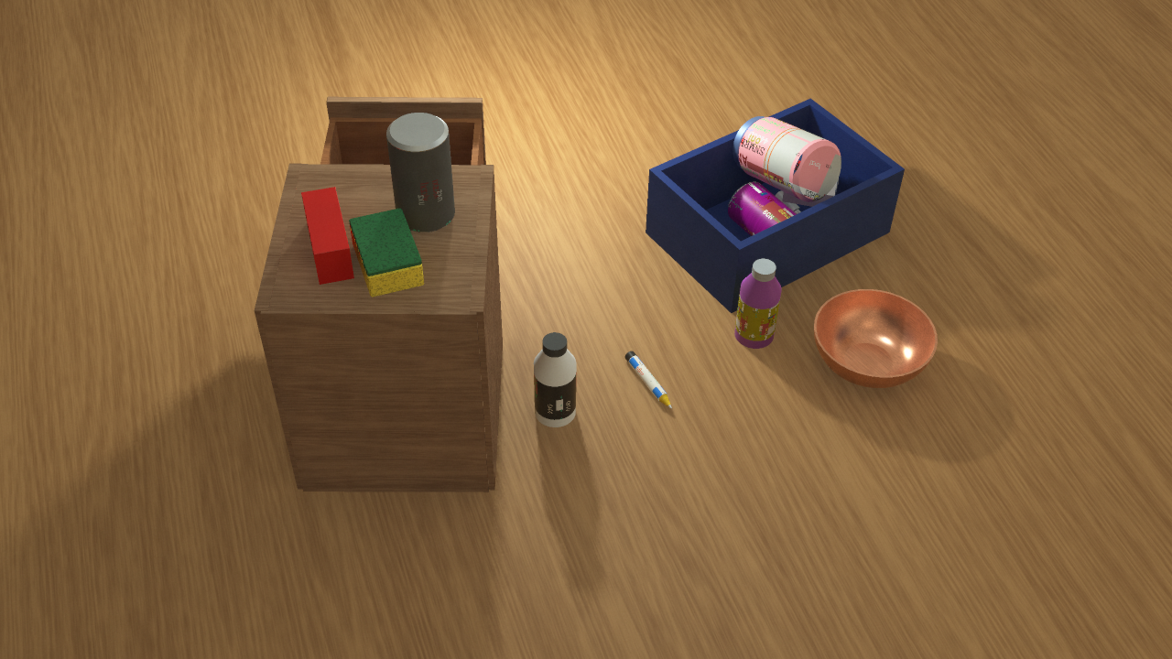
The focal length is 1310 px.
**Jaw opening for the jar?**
0.09 m

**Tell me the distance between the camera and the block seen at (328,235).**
1.39 m

